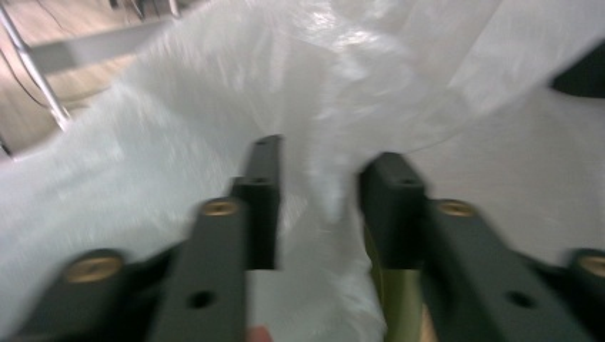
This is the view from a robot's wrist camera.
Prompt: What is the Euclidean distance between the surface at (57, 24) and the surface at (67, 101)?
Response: 146 cm

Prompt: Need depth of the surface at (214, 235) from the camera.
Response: 7 cm

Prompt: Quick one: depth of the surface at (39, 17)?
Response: 278 cm

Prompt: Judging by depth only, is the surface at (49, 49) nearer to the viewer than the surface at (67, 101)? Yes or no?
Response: yes

